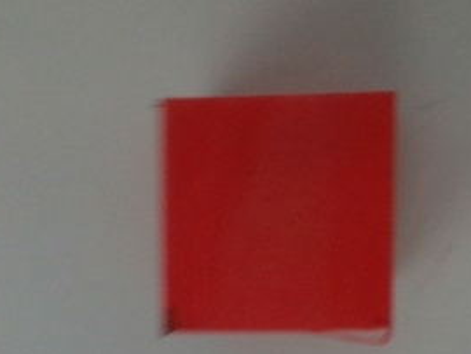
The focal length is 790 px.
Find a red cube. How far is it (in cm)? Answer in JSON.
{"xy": [278, 159], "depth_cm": 16.7}
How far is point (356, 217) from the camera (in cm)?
16.7
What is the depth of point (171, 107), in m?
0.168
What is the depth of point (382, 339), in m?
0.220
